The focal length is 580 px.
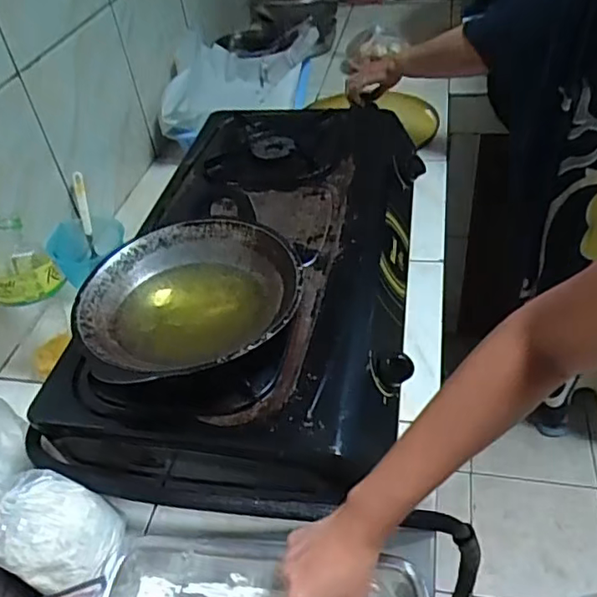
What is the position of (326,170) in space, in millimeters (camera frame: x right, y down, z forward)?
(41, -190, 863)

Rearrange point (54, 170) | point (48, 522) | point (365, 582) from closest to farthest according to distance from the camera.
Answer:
point (365, 582), point (48, 522), point (54, 170)

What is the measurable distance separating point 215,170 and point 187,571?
1.866 feet

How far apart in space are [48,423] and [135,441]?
9.2 cm

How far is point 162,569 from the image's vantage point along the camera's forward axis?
22.30 inches

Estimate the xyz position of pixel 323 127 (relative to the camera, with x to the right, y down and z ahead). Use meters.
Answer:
(0.041, -0.284, 0.968)

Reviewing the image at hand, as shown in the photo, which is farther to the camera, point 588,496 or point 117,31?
point 588,496

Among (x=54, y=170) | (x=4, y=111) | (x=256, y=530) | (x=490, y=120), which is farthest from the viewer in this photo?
(x=490, y=120)

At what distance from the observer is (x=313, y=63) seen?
1428mm

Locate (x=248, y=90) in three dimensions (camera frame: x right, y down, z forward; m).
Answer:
(-0.116, -0.484, 1.357)

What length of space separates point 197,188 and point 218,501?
0.483 meters

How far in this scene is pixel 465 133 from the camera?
1339 mm

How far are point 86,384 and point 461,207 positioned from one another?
1124 mm

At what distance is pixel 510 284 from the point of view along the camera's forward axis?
129.6 cm

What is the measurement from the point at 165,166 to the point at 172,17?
290mm

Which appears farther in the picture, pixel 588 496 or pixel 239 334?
pixel 588 496

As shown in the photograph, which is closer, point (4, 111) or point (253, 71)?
point (4, 111)

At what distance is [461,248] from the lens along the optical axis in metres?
1.547

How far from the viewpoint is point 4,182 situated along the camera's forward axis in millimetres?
781

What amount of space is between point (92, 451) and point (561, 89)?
95.2 cm

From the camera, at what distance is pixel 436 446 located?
17.95 inches

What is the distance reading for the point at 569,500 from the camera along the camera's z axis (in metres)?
1.388

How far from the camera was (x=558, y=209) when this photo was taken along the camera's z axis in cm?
108.1
